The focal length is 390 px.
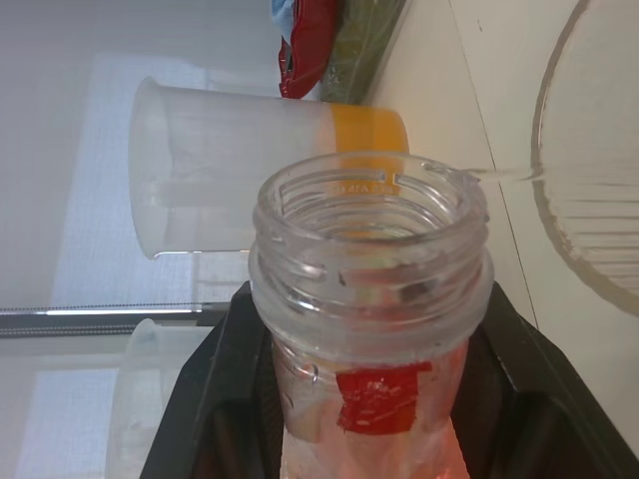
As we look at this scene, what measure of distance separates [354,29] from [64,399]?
0.738m

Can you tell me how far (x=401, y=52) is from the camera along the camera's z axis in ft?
1.314

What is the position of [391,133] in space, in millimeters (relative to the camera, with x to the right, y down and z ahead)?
(71, -103, 379)

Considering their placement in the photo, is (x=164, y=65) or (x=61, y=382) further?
(x=164, y=65)

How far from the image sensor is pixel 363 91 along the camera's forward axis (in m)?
0.505

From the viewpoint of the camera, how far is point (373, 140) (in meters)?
0.374

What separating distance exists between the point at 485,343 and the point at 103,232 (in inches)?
32.78

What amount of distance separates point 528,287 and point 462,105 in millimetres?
142

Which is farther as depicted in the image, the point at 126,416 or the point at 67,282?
the point at 67,282

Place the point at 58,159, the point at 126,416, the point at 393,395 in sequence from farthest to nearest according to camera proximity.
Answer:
1. the point at 58,159
2. the point at 126,416
3. the point at 393,395

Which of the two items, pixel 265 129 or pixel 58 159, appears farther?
pixel 58 159

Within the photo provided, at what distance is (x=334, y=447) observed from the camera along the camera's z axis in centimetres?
6.5

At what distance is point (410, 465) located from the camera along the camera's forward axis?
68mm

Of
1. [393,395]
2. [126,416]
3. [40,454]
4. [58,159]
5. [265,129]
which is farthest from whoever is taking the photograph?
[58,159]

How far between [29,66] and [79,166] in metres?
0.275

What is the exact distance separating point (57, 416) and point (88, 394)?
0.057 metres

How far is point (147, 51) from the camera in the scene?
89.5 centimetres

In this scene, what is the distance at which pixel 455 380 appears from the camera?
0.065m

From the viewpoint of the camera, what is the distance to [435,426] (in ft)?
0.218

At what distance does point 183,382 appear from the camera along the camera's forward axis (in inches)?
2.38

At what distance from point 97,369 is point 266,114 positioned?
1.908 ft

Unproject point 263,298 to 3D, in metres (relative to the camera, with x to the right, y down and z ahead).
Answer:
(-0.009, 0.010, 0.065)

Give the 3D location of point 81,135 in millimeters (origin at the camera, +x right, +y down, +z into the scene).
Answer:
(-499, -220, 821)
